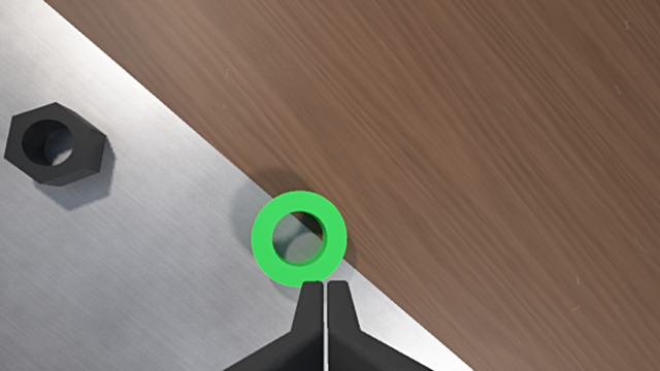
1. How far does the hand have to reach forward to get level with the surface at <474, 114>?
About 5.8 inches along the axis.
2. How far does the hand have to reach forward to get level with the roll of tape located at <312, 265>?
About 3.3 inches along the axis.
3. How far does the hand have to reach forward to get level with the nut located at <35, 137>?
About 3.7 inches along the axis.
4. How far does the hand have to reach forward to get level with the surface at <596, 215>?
About 5.4 inches along the axis.
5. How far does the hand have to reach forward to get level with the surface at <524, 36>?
About 6.7 inches along the axis.
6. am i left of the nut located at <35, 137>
No.
